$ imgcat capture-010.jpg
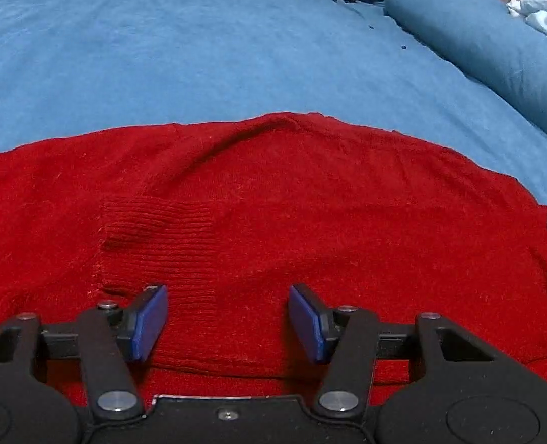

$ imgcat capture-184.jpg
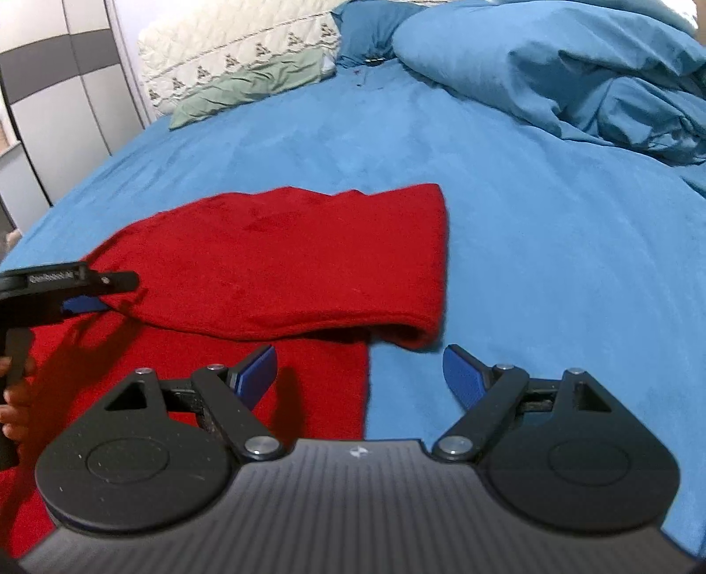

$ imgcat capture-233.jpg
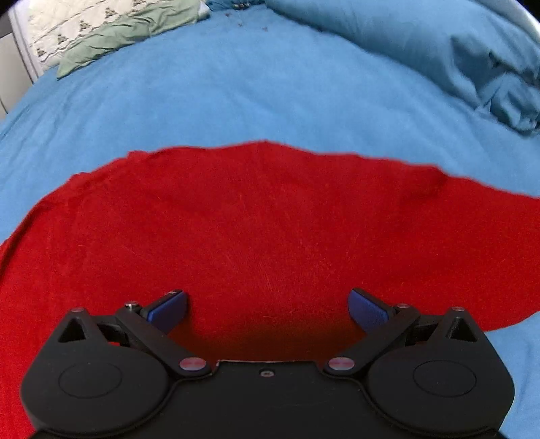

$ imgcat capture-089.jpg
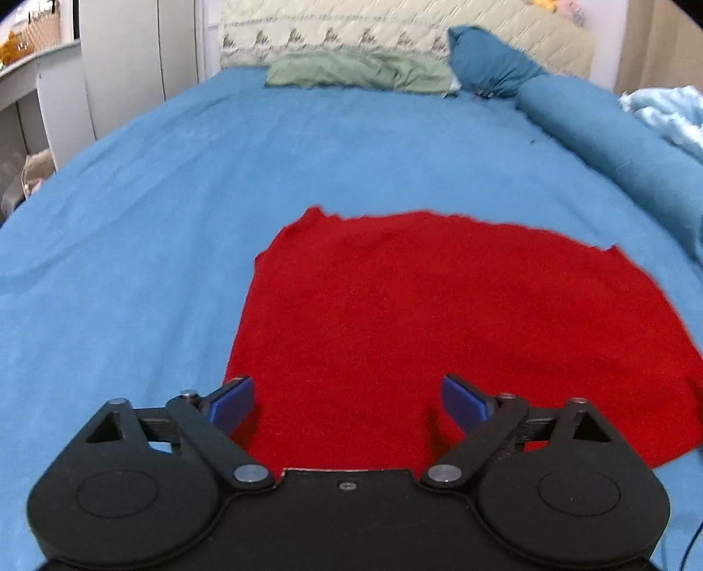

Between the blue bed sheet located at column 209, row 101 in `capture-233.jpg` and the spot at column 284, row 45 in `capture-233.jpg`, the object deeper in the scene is the spot at column 284, row 45 in `capture-233.jpg`.
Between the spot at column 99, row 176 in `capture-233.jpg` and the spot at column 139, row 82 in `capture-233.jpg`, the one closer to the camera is the spot at column 99, row 176 in `capture-233.jpg`.
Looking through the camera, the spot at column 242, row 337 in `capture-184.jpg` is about 16.8 cm away.
